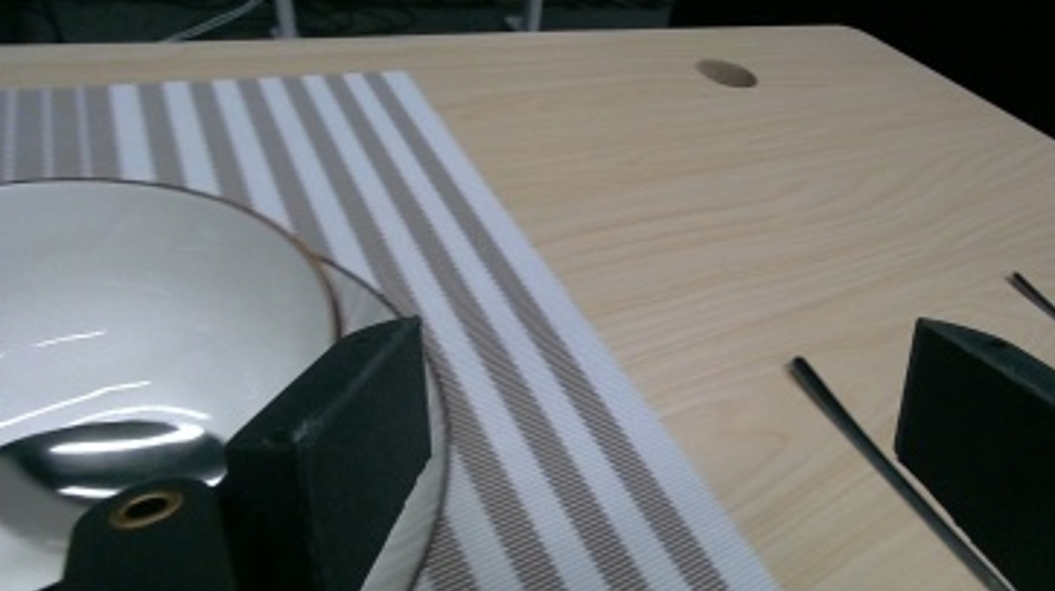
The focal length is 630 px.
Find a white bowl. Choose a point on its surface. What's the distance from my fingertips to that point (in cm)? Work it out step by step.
Where the fingertips would meet: at (666, 348), depth ≈ 11.2 cm
White bowl: at (164, 315), depth ≈ 16.5 cm
Forward = object depth − fingertip depth = 16.5 − 11.2 = 5.3 cm
Right of the fingertips ≈ -12.7 cm
Down from the fingertips ≈ -0.5 cm
Distance = √(forward² + right² + down²) = √(5.3² + (-12.7)² + (-0.5)²) = 13.8 cm
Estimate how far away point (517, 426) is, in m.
0.220
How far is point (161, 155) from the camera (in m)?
0.286
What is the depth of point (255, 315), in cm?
16.3
